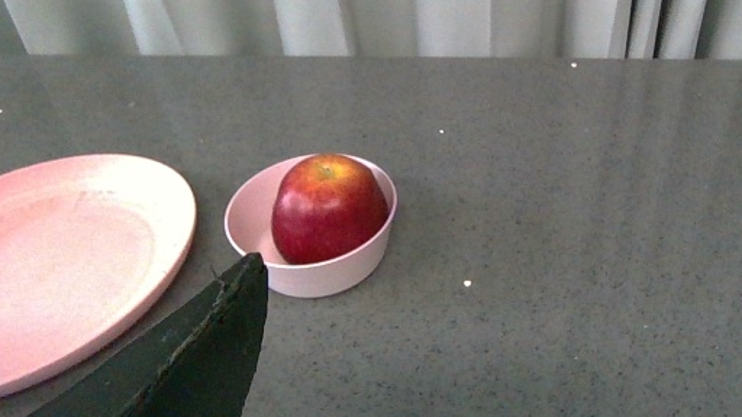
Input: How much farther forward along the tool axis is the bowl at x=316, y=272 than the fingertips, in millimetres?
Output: That'd be 199 mm.
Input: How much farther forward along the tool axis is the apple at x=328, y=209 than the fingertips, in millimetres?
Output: That'd be 228 mm.
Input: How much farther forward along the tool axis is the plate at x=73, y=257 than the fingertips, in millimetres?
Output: That'd be 249 mm.
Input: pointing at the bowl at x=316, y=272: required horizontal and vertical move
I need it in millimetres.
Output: You'd go 99 mm to the left and 187 mm down.
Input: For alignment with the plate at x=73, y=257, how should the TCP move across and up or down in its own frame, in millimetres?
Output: In the tool frame, pointing the fingers straight at the plate at x=73, y=257 calls for a shift of 296 mm to the left and 220 mm down.
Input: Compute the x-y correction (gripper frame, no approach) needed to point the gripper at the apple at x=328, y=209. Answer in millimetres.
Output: In the gripper's own frame, pointing the fingers straight at the apple at x=328, y=209 calls for a shift of 94 mm to the left and 159 mm down.
